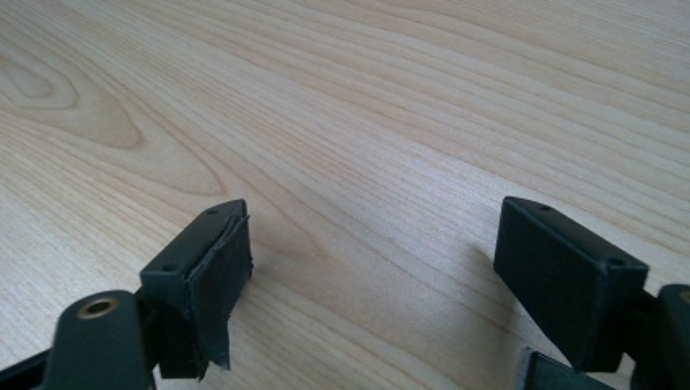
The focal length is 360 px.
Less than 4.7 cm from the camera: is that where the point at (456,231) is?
Nope

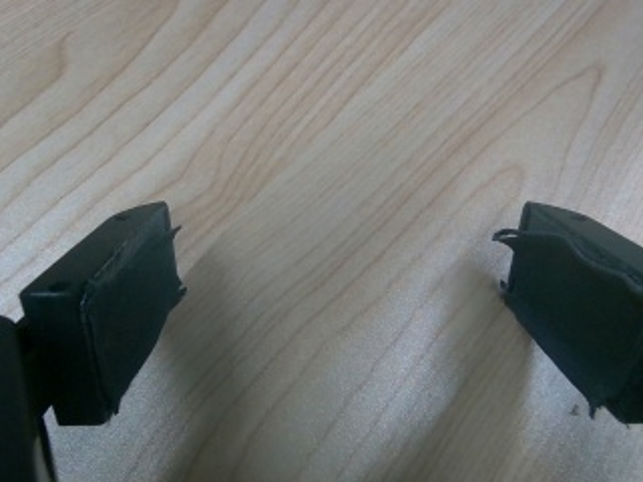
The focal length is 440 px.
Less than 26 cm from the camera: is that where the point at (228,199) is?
Yep

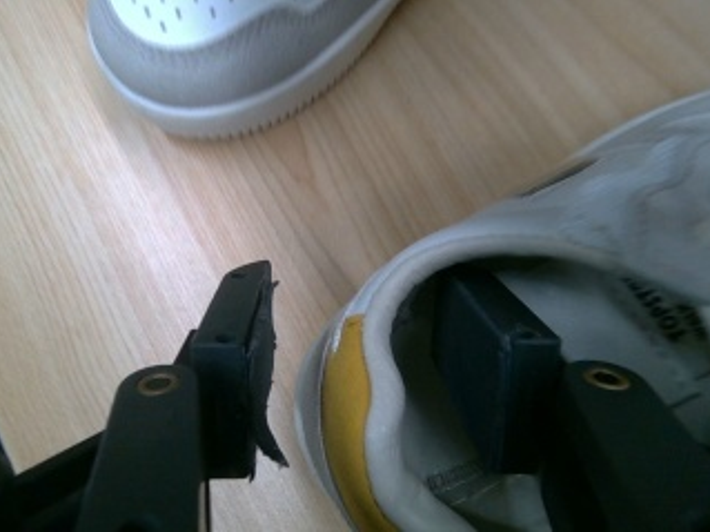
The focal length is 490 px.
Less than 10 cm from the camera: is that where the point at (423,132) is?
Nope

